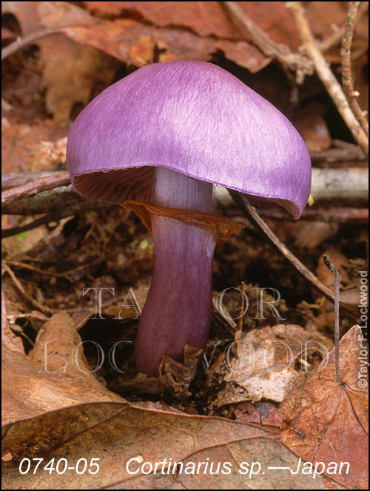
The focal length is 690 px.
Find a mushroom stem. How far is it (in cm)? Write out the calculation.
Location: (177, 274)
Edges: (155, 375), (188, 178)
Apparent size = √((188 - 155)² + (375 - 178)²) = 200 px
Physical size ≈ 5.2 cm
Depth = focal length · physical size / apparent size = 690 · 5.2 / 200 = 17.9 cm
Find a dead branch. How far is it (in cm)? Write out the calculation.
Location: (284, 249)
Edges: (228, 189), (351, 312)
Apparent size = √((351 - 228)² + (312 - 189)²) = 174 px
Physical size ≈ 4.8 cm
Depth = focal length · physical size / apparent size = 690 · 4.8 / 174 = 19.0 cm
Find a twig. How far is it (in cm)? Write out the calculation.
Location: (335, 315)
Edges: (326, 254), (340, 383)
Apparent size = √((340 - 326)² + (383 - 254)²) = 130 px
Physical size ≈ 3.1 cm
Depth = focal length · physical size / apparent size = 690 · 3.1 / 130 = 16.5 cm
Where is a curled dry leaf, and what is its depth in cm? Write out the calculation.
Location: (270, 363)
Edges: (218, 394), (323, 336)
Apparent size = √((323 - 218)² + (394 - 336)²) = 120 px
Physical size ≈ 2.9 cm
Depth = focal length · physical size / apparent size = 690 · 2.9 / 120 = 16.7 cm
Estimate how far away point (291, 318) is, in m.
0.199
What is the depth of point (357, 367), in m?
0.163
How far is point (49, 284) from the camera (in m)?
0.214
